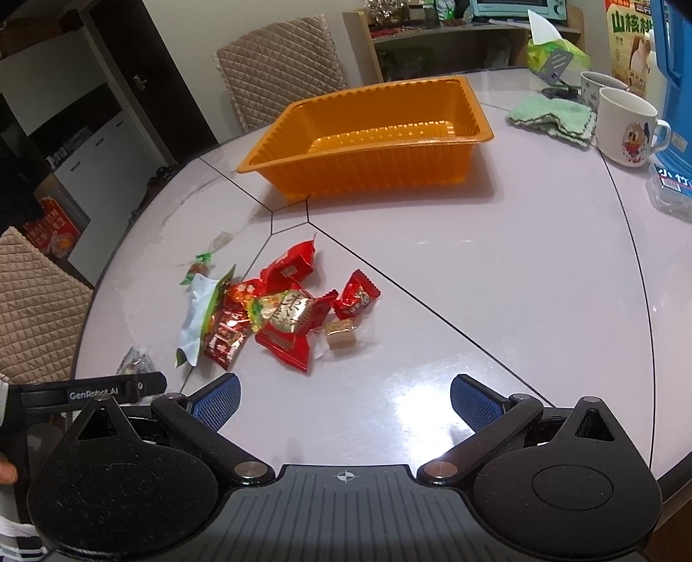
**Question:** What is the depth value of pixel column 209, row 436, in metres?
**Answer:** 0.069 metres

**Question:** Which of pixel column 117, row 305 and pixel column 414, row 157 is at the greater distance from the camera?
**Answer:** pixel column 117, row 305

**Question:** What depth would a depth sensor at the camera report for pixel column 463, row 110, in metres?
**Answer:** 0.336 metres

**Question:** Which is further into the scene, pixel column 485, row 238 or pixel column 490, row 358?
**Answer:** pixel column 485, row 238

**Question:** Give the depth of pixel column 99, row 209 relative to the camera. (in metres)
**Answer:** 1.845 metres

